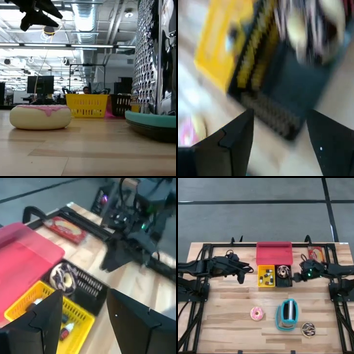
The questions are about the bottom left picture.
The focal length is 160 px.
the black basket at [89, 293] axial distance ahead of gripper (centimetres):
30.6
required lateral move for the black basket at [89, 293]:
right
